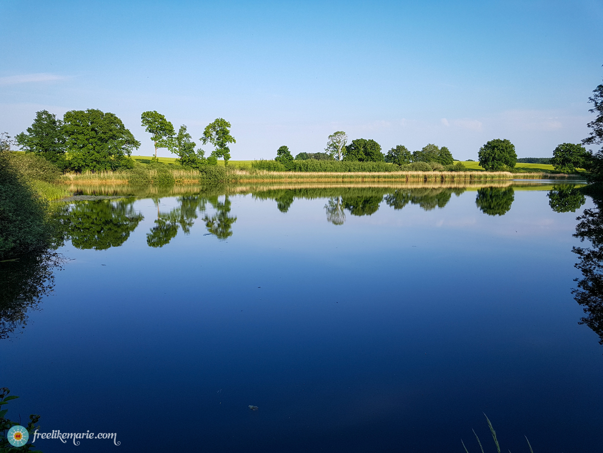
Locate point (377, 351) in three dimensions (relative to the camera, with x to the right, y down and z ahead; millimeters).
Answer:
(930, 1535, 4402)

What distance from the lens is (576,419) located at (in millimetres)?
3289

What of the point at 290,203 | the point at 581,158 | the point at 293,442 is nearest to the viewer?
the point at 293,442

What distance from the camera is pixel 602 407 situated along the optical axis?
344 centimetres

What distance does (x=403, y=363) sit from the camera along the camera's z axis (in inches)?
163

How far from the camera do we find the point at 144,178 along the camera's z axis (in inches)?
1582

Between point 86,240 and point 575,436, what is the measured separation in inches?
478

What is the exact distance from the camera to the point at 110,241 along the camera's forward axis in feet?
36.1

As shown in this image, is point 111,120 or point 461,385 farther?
point 111,120

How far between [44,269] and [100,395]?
19.7ft

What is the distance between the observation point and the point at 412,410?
3373 millimetres

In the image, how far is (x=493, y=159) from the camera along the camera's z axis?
79688 millimetres

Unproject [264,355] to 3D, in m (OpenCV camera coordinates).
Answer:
(-0.45, 1.54, 4.32)

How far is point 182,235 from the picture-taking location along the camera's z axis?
469 inches

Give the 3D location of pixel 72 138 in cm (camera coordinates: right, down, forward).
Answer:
(-2663, -1023, 4175)

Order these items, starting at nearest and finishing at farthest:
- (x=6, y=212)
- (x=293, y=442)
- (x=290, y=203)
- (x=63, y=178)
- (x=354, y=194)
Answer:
(x=293, y=442) < (x=6, y=212) < (x=290, y=203) < (x=354, y=194) < (x=63, y=178)

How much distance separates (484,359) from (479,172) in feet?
207

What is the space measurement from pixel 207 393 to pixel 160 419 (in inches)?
19.1

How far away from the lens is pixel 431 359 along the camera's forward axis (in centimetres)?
424

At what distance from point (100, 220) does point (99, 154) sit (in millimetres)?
31631

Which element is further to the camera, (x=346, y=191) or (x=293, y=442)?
(x=346, y=191)

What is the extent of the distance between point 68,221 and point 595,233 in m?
19.3

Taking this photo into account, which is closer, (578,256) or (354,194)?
(578,256)
